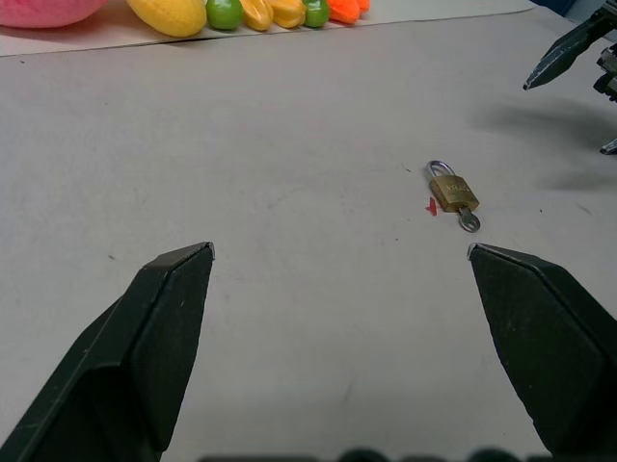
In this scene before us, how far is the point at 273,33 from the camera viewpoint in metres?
0.373

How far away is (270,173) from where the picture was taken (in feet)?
0.763

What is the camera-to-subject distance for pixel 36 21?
0.866ft

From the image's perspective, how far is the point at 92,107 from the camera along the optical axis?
0.821 feet

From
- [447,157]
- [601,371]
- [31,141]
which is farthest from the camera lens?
[447,157]

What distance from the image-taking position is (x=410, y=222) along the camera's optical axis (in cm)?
22.8

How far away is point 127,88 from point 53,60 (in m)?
0.062

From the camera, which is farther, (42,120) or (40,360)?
(42,120)

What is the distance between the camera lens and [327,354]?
0.159 meters

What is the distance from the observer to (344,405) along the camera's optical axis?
0.478ft

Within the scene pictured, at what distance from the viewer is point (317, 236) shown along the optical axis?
0.205 metres

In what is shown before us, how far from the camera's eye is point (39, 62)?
10.65 inches

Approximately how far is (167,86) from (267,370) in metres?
0.229

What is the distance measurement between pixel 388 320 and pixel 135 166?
0.165 meters

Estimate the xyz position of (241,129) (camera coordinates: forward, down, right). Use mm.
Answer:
(260, -71, -47)

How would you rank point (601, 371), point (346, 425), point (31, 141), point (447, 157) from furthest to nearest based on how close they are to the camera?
point (447, 157) → point (31, 141) → point (346, 425) → point (601, 371)

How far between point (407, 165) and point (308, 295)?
0.456 ft

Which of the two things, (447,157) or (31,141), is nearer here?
(31,141)

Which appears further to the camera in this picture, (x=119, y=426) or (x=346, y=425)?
(x=346, y=425)

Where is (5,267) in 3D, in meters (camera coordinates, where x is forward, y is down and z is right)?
(0.166, 0.015, -0.135)

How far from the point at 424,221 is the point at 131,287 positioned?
0.628 feet

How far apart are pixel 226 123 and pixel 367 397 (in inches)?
7.75

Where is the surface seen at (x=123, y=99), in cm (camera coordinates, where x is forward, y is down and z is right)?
(26.2, -9.3, -13.0)
